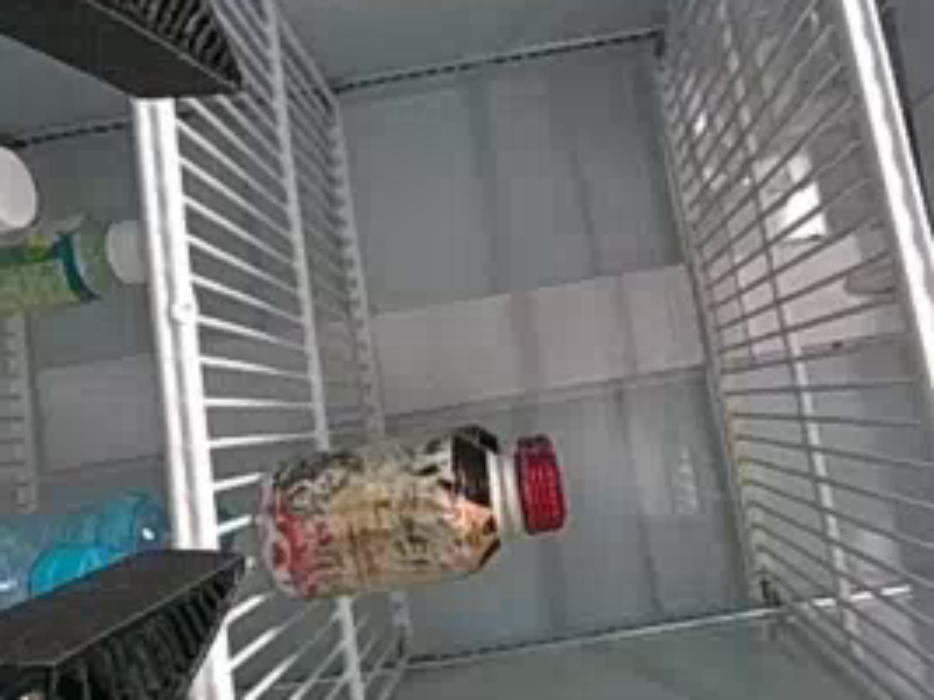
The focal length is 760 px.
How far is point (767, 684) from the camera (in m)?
0.45
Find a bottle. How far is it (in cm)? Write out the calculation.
Pixel: (390, 516)
Opposite edges: (264, 535), (561, 487)
Size in pixels = sqrt((561 - 264)^2 + (535 - 487)^2) = 301 px
Physical size ≈ 13.1 cm
Depth = focal length * physical size / size in pixels = 760 * 13.1 / 301 = 33.1 cm
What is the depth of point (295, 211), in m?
0.46
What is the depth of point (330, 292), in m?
0.59
